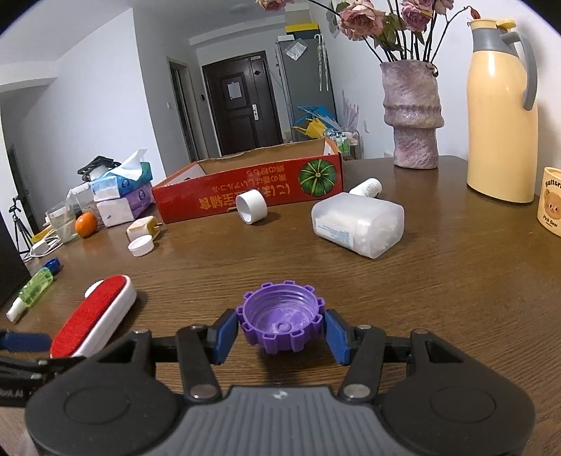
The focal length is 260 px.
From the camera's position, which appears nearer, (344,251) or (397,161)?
(344,251)

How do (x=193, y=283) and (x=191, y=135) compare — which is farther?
(x=191, y=135)

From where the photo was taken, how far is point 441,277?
200 mm

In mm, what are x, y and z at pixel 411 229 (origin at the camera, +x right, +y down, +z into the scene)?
(152, -28, 279)

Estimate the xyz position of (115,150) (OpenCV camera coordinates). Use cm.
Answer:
(-190.2, -117.5, 238.4)

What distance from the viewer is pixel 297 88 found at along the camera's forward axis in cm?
251.8

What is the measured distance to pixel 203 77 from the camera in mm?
3785

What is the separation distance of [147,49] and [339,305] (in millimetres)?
3385

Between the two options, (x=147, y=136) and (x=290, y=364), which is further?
(x=147, y=136)

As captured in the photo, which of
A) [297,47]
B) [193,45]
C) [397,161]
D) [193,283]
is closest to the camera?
[193,283]

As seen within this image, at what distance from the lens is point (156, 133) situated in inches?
94.56

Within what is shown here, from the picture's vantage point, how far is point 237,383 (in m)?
0.15

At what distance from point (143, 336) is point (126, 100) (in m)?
3.11

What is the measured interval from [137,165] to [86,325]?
0.47 m

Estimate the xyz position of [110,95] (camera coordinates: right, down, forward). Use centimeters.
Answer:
(-190.9, -176.4, 204.4)

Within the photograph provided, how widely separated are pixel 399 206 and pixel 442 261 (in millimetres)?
71

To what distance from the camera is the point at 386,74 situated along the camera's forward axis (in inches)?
16.39

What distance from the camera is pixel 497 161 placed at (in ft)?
0.92

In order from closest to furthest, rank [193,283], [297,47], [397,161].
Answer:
[193,283]
[397,161]
[297,47]

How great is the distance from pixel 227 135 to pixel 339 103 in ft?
8.66

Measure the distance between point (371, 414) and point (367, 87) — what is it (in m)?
1.81

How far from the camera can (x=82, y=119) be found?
83.81 inches

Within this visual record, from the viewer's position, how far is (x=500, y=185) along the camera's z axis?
0.29 meters
